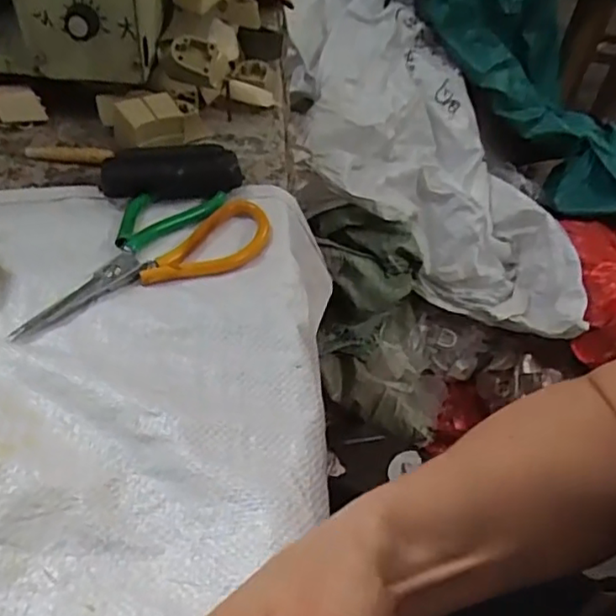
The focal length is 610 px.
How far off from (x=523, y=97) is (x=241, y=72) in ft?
2.827

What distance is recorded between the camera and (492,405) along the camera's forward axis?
3.709 ft

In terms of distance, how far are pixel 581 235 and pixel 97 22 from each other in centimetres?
99.0

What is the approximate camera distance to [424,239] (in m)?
1.038

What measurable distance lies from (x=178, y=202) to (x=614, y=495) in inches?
13.50

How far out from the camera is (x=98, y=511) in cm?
28.3

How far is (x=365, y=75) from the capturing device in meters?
1.042

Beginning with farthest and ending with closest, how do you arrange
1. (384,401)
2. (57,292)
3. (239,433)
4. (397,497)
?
1. (384,401)
2. (57,292)
3. (239,433)
4. (397,497)

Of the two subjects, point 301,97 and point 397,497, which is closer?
point 397,497

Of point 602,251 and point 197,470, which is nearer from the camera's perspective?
point 197,470

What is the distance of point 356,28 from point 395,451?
776 millimetres

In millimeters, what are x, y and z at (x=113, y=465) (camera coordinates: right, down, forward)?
(-99, 80, 303)

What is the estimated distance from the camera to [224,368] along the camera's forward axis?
0.356m

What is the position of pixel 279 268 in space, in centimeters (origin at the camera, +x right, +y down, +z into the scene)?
(-2.0, -2.7, 42.3)

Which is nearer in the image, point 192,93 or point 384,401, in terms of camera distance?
point 192,93

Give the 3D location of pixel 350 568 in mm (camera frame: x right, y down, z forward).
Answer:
(14, 85, 199)

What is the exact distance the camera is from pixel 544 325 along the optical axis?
1.027 meters

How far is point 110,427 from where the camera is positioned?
1.031ft

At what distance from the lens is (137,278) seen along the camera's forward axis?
403mm

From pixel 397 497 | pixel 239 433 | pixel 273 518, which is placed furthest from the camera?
pixel 239 433

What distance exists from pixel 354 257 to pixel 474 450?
2.078 feet

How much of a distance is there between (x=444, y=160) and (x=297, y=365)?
87.0cm

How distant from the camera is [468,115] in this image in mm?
1194
